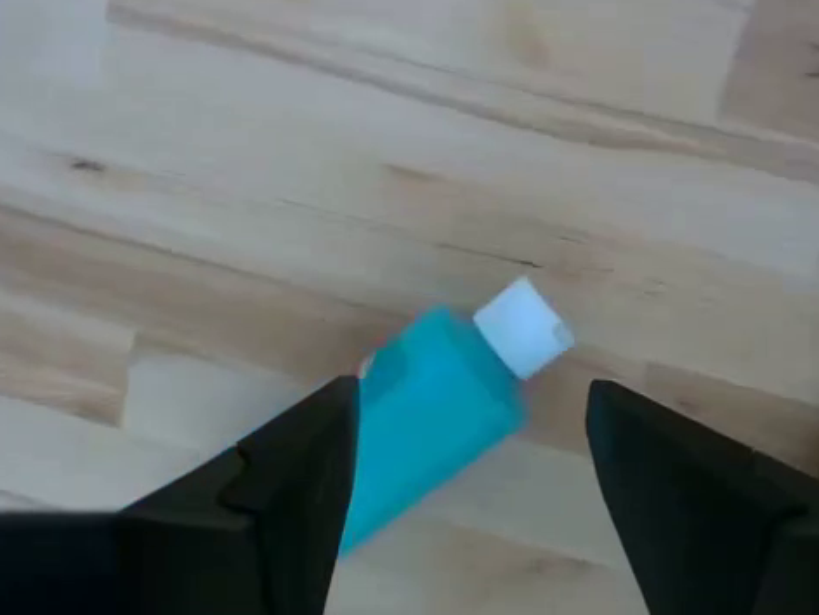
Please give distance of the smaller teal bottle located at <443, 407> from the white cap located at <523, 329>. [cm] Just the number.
5
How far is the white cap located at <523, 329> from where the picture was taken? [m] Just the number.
0.21
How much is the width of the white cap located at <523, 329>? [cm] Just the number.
3
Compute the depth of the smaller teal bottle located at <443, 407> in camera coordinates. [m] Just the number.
0.19
